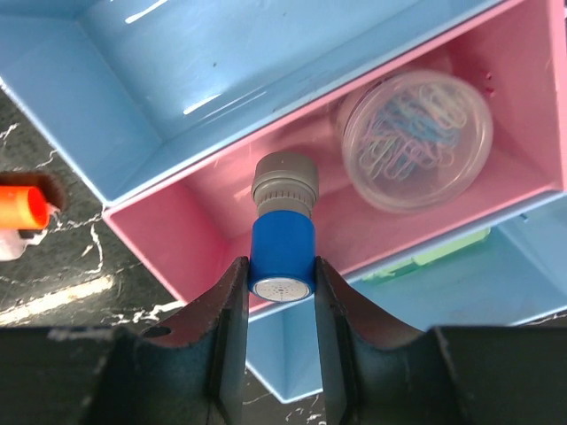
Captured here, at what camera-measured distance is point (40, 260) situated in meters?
0.231

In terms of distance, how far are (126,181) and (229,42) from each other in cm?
8.3

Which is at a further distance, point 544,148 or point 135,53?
point 135,53

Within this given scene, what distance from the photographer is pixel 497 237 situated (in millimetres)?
214

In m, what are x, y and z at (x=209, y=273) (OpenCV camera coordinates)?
(-0.041, 0.030, 0.185)

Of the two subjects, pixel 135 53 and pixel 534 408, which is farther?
pixel 135 53

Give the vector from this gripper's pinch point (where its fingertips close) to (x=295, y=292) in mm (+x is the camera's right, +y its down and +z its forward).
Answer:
(5, 11, -12)

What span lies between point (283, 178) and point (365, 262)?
52 mm

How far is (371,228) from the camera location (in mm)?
165

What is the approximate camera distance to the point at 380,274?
8.99 inches

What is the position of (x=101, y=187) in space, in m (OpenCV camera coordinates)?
(-0.068, -0.011, 0.127)

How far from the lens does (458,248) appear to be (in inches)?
8.40

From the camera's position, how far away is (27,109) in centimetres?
11.1

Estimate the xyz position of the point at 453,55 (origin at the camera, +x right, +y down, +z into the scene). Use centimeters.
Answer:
(8.0, -7.7, 16.5)

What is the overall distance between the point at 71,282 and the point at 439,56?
0.880 feet

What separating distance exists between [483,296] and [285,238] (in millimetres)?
129

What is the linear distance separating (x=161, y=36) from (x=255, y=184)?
8.4 centimetres

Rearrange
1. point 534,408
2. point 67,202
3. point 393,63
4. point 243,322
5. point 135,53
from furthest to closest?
point 67,202
point 135,53
point 393,63
point 243,322
point 534,408

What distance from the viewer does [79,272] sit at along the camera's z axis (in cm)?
23.6

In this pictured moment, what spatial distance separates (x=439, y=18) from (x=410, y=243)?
0.084 meters

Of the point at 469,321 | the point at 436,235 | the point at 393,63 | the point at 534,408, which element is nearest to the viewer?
the point at 534,408

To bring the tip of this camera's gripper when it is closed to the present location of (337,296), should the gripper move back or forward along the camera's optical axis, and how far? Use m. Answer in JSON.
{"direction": "back", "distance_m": 0.054}

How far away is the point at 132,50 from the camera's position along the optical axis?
165mm

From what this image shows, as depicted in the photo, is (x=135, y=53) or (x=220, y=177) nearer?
(x=135, y=53)

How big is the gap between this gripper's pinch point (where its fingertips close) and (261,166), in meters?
0.045

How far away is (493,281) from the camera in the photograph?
0.197m

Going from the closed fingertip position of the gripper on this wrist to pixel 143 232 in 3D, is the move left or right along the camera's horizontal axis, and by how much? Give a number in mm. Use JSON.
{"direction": "left", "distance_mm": 59}
